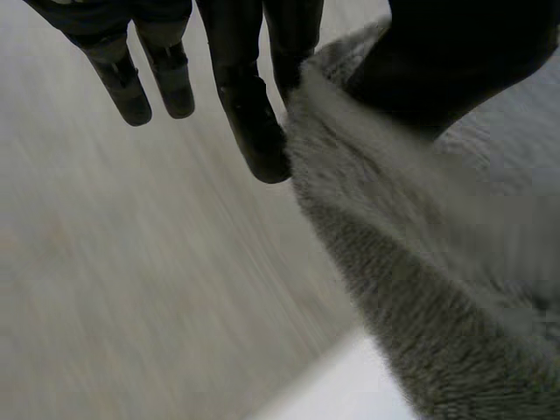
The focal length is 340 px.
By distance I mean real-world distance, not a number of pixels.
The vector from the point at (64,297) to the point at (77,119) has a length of 10.8 inches.
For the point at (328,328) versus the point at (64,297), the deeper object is the point at (328,328).
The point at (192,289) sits 21.6 inches from the camera.
